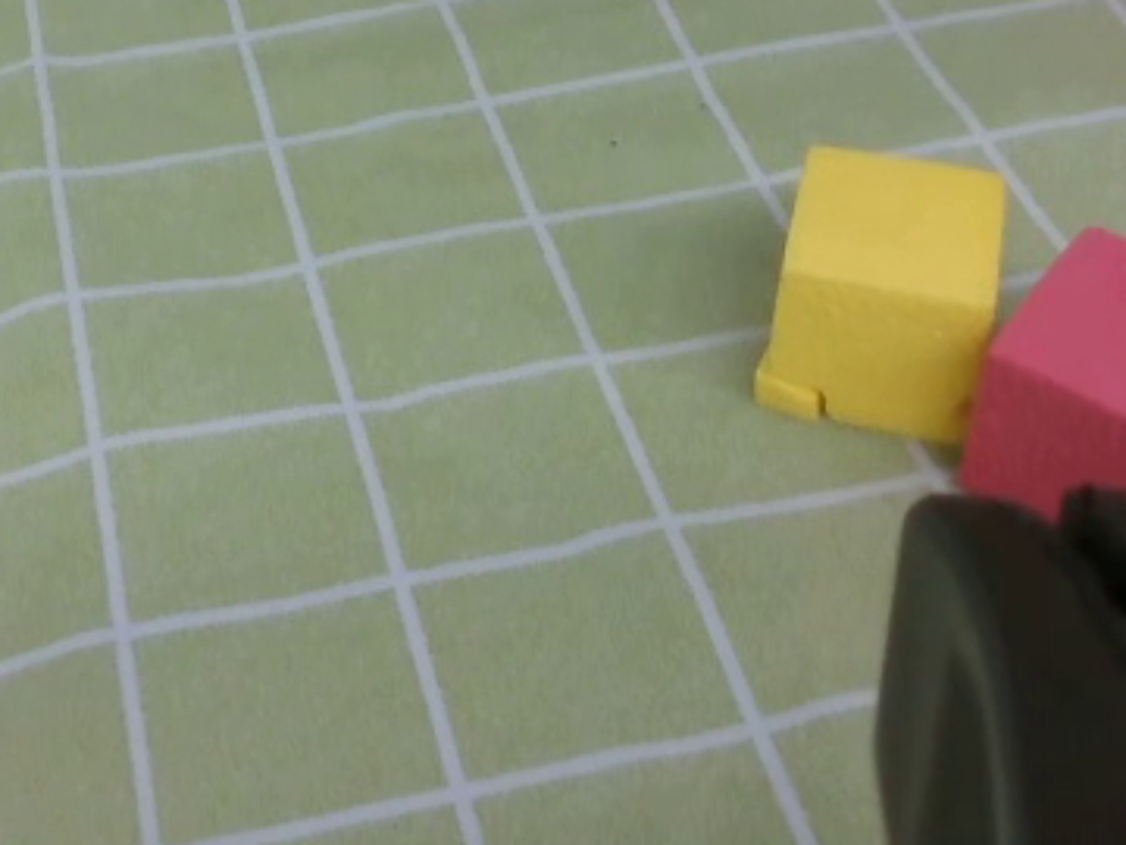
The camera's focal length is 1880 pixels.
Prompt: Measure longest side of the yellow block at (x=899, y=239).
1: 0.05 metres 2: 0.07 metres
Response: 1

Prompt: please estimate depth for the yellow block at (x=899, y=239)
1: 0.08 metres 2: 0.17 metres 3: 0.34 metres 4: 0.04 metres
Response: 3

